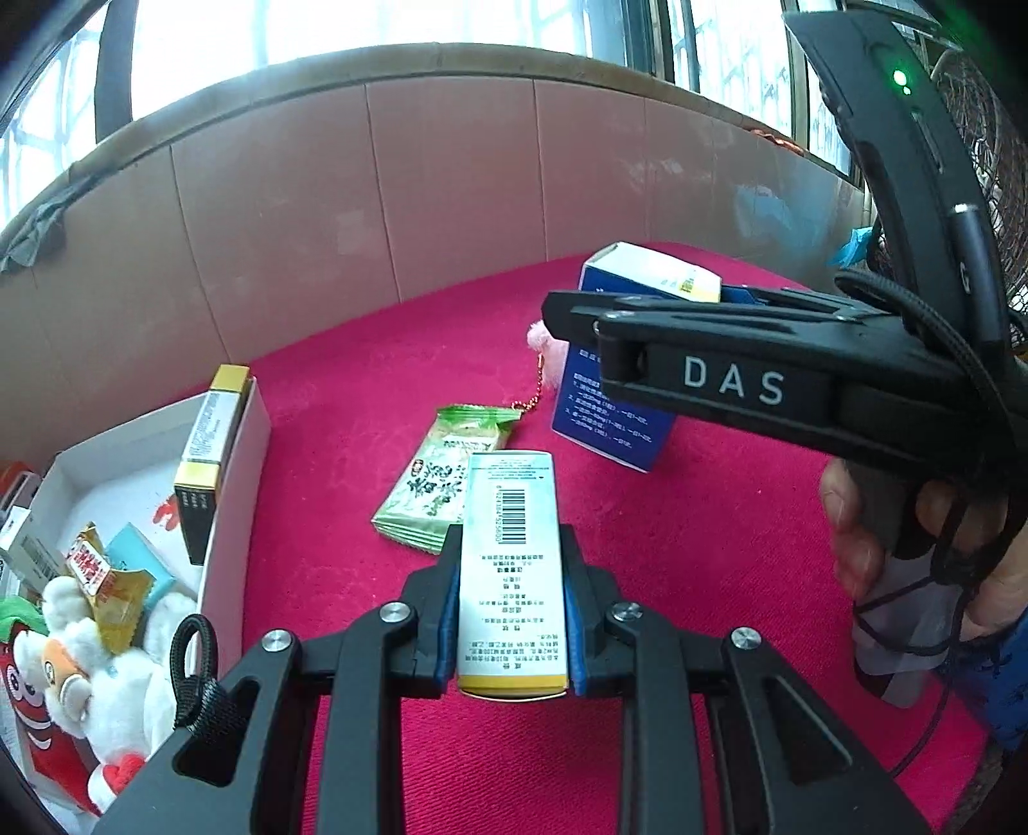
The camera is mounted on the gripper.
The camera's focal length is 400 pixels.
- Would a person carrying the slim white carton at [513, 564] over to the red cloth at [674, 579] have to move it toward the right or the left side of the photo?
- right
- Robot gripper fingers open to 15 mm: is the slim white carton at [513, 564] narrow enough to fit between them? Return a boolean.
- false
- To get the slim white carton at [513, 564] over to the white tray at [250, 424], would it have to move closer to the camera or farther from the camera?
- farther
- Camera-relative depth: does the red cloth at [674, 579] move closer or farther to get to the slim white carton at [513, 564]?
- closer
